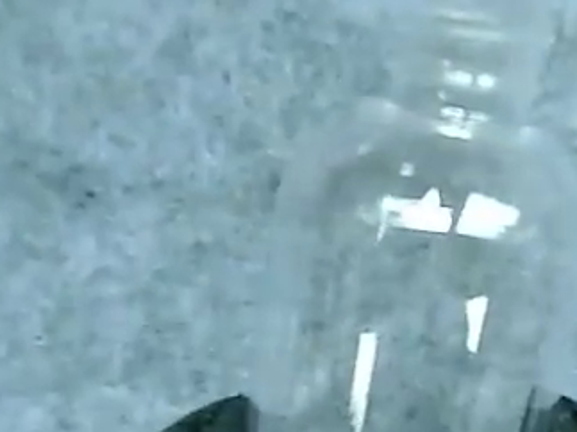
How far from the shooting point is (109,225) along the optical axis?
0.410ft

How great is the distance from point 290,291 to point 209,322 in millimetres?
15

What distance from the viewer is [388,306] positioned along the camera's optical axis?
0.117 meters

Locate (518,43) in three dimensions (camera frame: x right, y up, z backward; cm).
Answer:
(3.2, 2.4, -11.3)

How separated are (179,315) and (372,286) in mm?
32

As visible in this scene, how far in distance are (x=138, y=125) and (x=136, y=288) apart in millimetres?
25

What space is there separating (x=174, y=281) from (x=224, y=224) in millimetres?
12

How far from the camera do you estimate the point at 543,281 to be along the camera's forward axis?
0.382ft

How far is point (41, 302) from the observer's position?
129mm

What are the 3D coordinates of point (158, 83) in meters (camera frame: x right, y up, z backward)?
(-0.018, 0.019, -0.118)

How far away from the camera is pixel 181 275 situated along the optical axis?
0.414ft

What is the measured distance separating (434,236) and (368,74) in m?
0.025

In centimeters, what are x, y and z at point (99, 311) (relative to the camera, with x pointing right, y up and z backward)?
(-2.9, -1.5, -12.9)

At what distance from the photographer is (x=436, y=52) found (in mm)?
114

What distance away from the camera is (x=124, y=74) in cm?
11.9

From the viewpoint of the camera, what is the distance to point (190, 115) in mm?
119

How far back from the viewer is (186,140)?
0.120 m
